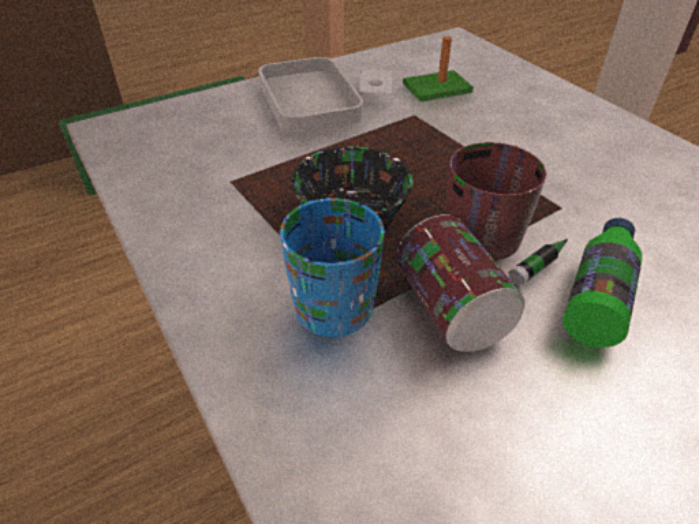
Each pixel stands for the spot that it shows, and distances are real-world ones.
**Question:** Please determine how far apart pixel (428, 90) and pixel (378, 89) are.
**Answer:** 3 inches

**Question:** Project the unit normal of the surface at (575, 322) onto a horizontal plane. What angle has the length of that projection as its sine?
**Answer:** 90°

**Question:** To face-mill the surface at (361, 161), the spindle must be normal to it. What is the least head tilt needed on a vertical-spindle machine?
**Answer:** 69°

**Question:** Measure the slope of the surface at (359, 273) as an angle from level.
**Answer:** 88°

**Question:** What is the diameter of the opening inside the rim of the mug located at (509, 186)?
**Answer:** 4 inches

